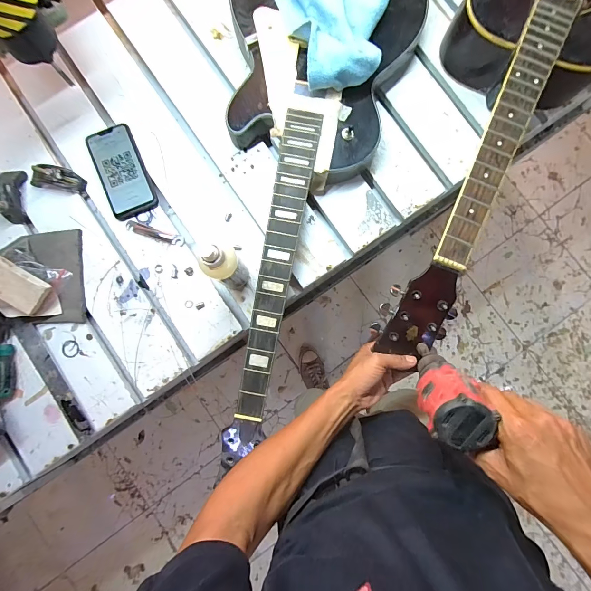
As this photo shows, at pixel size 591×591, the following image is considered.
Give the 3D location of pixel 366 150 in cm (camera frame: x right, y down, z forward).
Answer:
(11.2, -22.6, 49.9)

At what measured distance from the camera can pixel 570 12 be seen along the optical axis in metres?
0.44

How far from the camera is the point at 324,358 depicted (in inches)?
50.83

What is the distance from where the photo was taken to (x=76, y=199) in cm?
53.4

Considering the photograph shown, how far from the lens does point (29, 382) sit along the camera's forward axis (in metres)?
0.50

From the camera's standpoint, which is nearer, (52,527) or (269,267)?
(269,267)

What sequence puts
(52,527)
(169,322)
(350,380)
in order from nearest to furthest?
(350,380)
(169,322)
(52,527)

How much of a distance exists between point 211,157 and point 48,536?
5.246 feet

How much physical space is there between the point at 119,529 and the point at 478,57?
1747mm

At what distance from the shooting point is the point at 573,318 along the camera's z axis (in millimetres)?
1285

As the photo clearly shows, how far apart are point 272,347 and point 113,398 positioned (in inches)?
10.59

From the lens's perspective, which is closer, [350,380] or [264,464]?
[264,464]

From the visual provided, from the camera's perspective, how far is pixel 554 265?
130.1 centimetres

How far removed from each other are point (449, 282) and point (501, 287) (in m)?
1.04

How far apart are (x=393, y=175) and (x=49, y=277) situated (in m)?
0.57

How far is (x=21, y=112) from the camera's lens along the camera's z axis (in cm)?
55.0

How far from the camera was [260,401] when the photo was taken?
0.49m

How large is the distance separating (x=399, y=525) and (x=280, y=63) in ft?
1.99

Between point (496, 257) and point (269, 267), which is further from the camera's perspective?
point (496, 257)

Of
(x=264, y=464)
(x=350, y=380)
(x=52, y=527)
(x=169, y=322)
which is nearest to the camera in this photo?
(x=264, y=464)

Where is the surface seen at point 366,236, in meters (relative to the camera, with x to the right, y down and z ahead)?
(0.120, -0.098, 0.534)

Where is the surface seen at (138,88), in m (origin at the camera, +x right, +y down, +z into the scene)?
(-0.274, -0.362, 0.557)

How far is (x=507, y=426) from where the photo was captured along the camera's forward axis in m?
0.30
